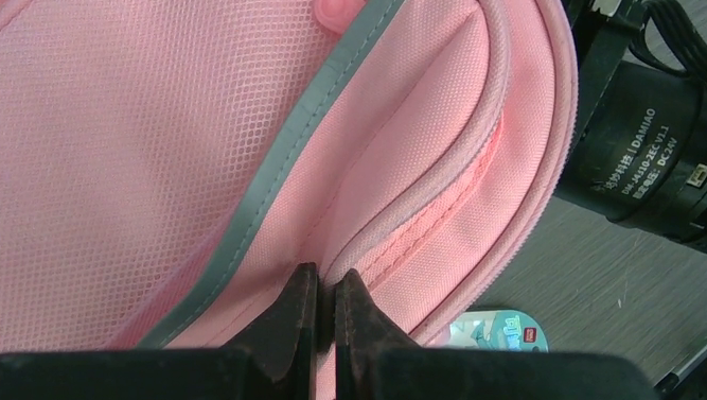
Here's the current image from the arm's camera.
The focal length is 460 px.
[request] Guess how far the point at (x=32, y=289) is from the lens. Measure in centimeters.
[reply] 15.0 cm
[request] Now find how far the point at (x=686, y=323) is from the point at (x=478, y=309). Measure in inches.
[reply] 9.9 in
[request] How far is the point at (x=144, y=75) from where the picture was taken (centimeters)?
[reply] 16.0 cm
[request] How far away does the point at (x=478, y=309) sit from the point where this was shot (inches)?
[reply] 14.2 in
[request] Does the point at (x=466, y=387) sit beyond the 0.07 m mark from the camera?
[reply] no
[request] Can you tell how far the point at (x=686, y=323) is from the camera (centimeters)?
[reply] 45.8 cm
